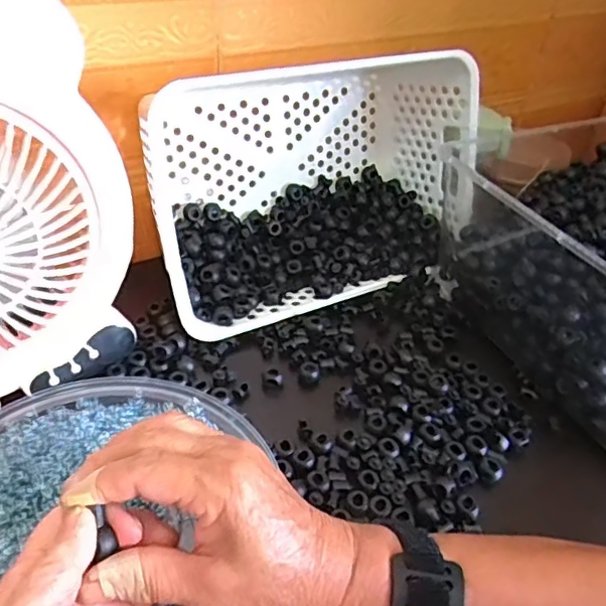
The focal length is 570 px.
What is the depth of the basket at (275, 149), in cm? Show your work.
Endpoints: (138, 120), (478, 120)
True span ~ 32.9 cm
Span in the image = 478 - 138 = 340 px
Distance from the camera = focal length * true span / span in the image = 570 * 32.9 / 340 = 55.2 cm
